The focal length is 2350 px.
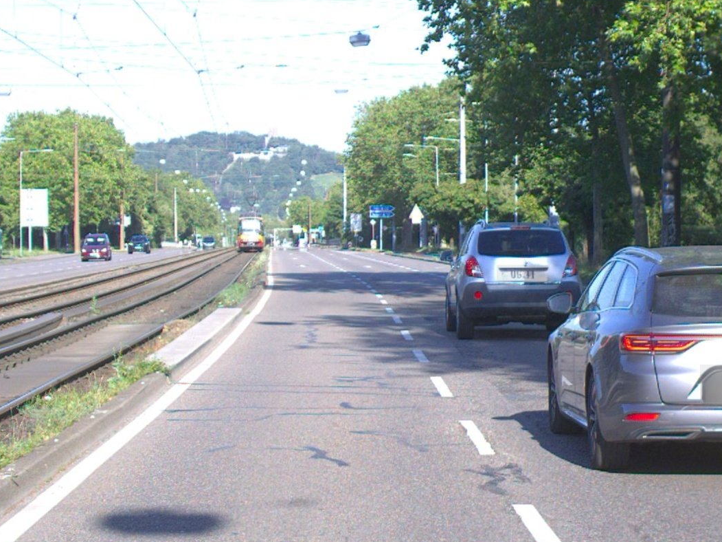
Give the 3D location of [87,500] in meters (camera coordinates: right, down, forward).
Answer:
(-1.54, 1.28, 13.27)

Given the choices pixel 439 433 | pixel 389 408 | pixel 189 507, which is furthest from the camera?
pixel 389 408

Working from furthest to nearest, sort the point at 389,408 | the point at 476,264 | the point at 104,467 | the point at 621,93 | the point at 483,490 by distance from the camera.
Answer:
the point at 621,93, the point at 476,264, the point at 389,408, the point at 104,467, the point at 483,490

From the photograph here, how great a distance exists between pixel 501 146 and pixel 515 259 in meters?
43.8

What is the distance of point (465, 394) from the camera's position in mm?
22415

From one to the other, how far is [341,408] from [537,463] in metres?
4.78

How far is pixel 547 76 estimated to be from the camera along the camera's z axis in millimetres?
63694

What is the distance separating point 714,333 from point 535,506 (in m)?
1.48

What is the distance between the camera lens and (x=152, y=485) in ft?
46.6

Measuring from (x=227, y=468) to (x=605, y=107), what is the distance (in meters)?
57.6

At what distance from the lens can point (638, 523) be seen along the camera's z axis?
1254 cm

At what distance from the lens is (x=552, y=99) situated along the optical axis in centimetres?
7377

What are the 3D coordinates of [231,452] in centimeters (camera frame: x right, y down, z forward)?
(-90, 125, 1637)

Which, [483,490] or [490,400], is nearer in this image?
[483,490]

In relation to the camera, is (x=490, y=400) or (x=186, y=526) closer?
(x=186, y=526)

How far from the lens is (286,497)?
13562 millimetres

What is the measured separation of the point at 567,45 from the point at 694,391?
161 feet

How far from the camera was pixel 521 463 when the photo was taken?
51.7 feet

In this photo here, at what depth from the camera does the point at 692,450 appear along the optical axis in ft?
44.7

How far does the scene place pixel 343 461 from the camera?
15.9m

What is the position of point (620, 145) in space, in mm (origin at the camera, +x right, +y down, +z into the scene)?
(8219, -3938, 74356)

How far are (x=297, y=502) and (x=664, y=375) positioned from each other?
2.26 meters

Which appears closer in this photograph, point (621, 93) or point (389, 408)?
point (389, 408)
